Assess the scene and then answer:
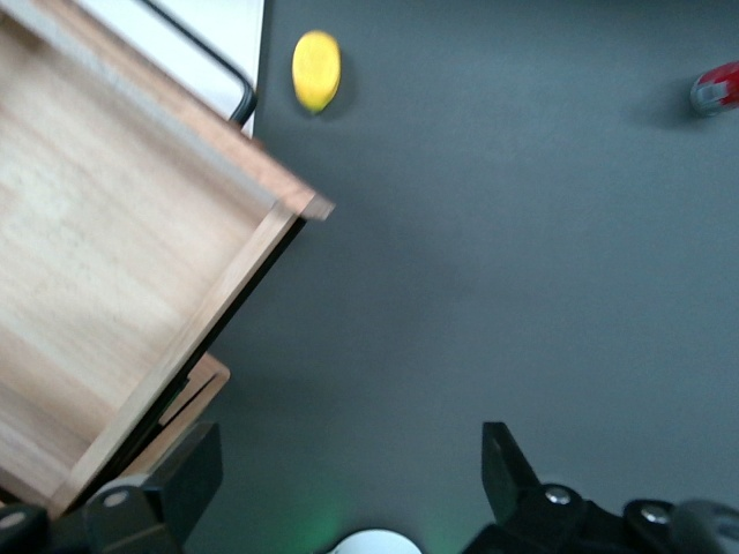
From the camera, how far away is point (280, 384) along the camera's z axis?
605mm

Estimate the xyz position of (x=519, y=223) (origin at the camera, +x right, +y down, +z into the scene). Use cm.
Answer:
(18.5, -7.0, 57.0)

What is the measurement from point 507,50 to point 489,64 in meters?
0.027

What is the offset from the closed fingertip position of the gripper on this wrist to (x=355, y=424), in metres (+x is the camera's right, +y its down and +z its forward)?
(-0.018, 0.150, 0.462)

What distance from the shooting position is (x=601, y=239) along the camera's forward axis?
0.575 meters

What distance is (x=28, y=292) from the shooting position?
0.331 metres

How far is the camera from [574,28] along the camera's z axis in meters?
0.532

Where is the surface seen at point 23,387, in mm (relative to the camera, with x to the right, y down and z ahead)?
(-274, 86, 344)

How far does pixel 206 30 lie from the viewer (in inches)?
20.60

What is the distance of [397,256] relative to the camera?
57.6 centimetres

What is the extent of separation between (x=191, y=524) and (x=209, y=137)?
0.591 feet

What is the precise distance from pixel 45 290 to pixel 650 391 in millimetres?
707

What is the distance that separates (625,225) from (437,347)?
0.291 metres

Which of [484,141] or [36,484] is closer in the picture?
[36,484]

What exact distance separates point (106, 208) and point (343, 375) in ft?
1.213

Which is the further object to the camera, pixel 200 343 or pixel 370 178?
pixel 370 178

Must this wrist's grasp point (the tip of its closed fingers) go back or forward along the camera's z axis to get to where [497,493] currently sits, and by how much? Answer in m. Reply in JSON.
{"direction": "back", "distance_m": 0.038}

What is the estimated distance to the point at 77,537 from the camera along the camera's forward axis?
9.5cm

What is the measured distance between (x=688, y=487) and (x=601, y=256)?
14.72 inches

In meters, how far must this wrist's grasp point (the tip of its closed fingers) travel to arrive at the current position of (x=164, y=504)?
0.063

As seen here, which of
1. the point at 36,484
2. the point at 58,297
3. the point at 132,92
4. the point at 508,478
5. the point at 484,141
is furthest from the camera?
the point at 484,141

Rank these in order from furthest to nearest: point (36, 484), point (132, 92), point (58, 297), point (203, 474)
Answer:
point (58, 297)
point (36, 484)
point (132, 92)
point (203, 474)

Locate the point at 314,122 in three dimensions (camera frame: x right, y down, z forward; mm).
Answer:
(-74, -190, 545)

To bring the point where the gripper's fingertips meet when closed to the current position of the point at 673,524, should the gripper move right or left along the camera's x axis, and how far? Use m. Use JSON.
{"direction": "right", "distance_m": 0.069}

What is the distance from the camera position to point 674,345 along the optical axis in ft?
1.973

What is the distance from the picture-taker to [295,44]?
1.734 feet
